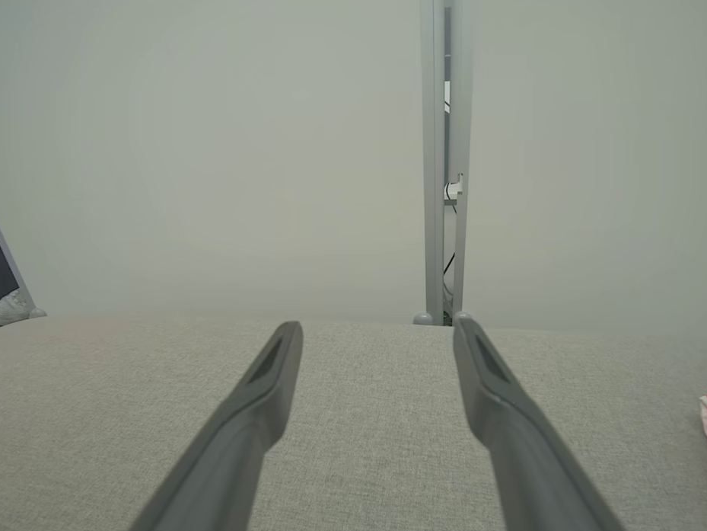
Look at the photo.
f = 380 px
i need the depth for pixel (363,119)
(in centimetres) 63.7cm or so.
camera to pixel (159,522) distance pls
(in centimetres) I'd say 5.3cm.
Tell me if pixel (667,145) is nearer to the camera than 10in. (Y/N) N.
